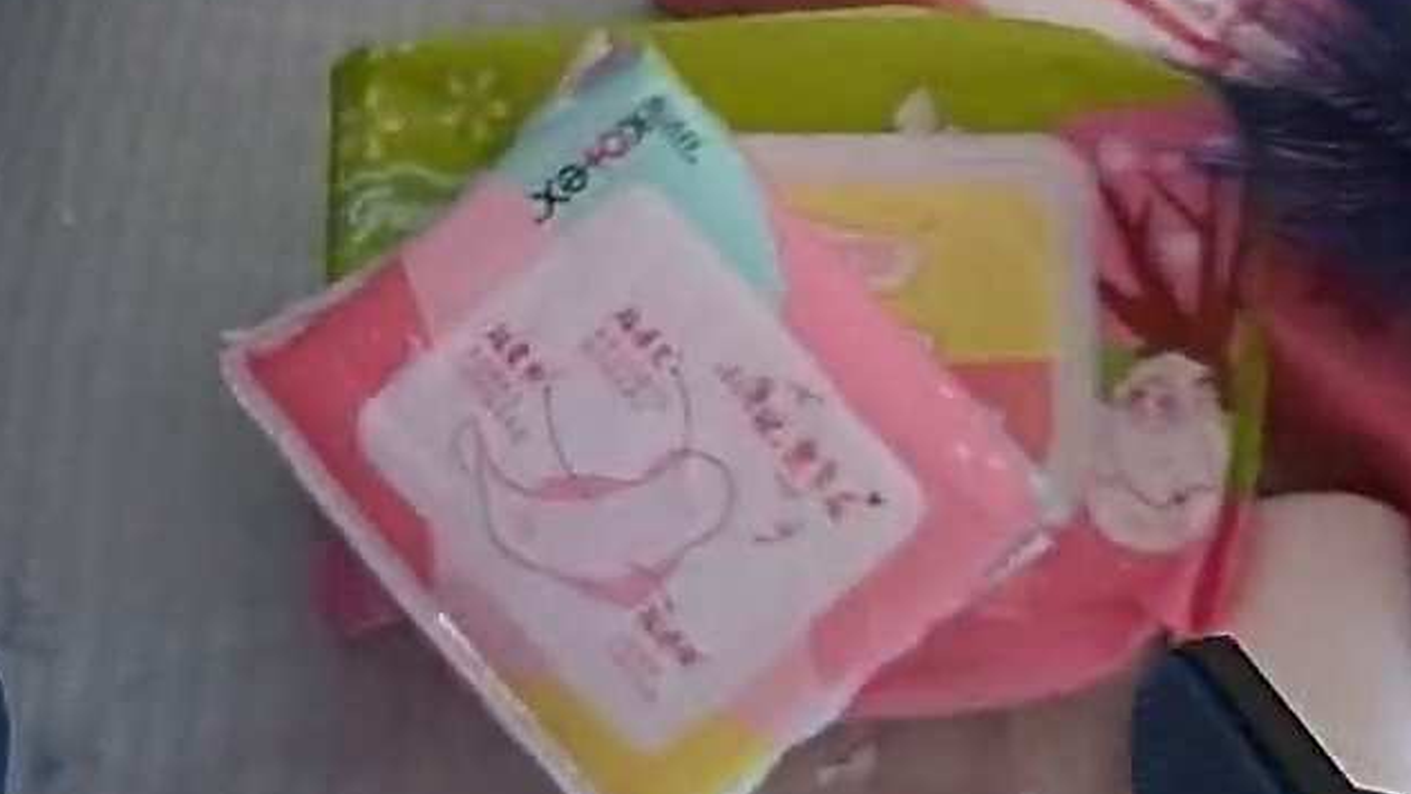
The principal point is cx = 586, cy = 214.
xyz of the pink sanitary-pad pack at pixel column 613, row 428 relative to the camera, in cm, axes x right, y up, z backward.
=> (0.5, -2.2, -16.5)
